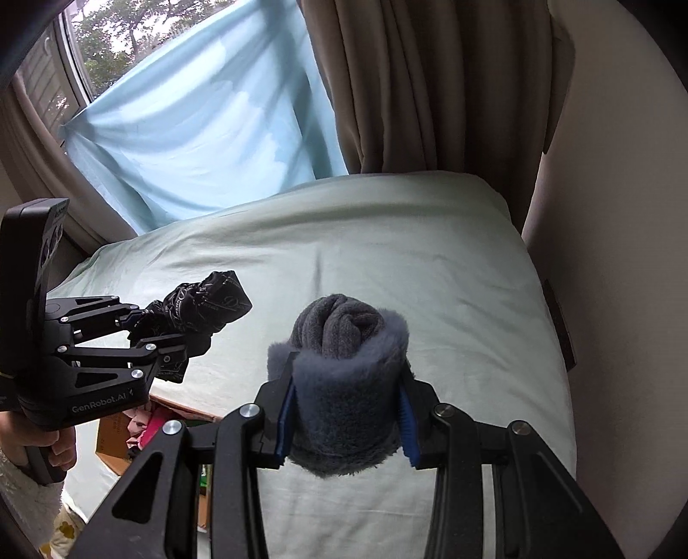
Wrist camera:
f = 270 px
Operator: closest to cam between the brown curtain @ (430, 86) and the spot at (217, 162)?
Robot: The brown curtain @ (430, 86)
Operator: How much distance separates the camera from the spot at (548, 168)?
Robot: 443 millimetres
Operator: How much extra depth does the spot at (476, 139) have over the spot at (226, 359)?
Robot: 99 millimetres
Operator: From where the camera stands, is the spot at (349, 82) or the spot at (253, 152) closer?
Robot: The spot at (349, 82)
